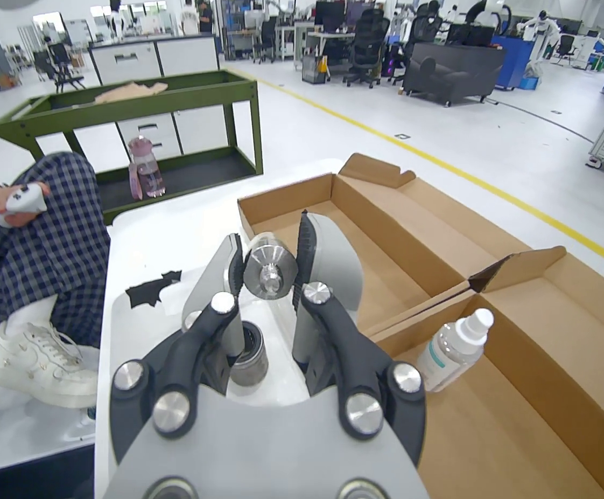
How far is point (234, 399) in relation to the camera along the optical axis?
302 mm

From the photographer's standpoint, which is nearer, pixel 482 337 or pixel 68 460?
pixel 482 337

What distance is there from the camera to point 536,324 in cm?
30.4

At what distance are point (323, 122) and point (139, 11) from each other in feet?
17.18

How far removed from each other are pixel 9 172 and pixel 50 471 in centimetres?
287.6

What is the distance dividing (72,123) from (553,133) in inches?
167.33

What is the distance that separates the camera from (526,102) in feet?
12.73

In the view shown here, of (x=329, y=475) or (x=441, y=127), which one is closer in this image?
(x=329, y=475)

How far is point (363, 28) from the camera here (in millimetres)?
3880

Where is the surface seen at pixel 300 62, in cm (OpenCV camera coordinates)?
(-3.7, -388.4, 505.2)

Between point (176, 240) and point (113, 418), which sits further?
point (176, 240)

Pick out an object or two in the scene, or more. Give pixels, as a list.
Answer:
- small silver metal cylinder (268,276)

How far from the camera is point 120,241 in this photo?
494 mm

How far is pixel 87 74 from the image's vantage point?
4158 mm

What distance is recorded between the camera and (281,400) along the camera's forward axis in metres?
0.30

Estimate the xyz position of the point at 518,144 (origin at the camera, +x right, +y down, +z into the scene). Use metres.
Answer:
(2.135, -1.026, 2.515)

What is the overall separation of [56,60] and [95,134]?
3.24 m

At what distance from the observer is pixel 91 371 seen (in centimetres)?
43.8
